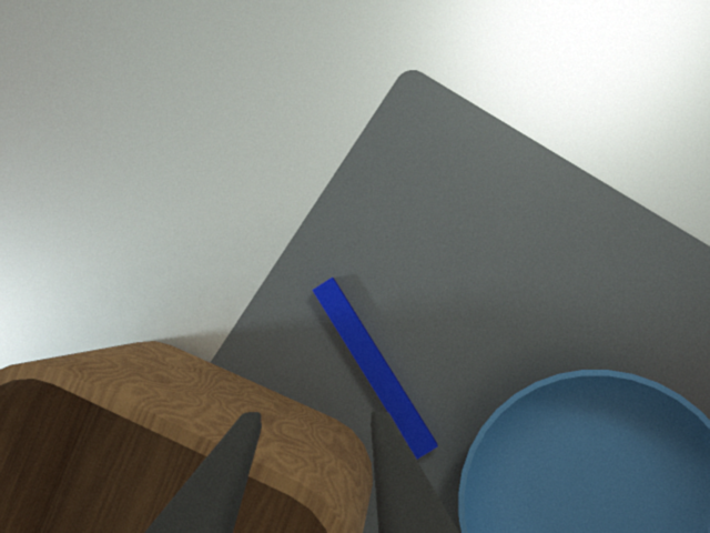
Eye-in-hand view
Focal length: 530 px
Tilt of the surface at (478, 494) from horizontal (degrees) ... 44
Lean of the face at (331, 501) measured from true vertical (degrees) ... 1
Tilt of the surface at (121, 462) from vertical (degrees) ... 90
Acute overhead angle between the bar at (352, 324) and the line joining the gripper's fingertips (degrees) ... 58
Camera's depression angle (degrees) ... 83
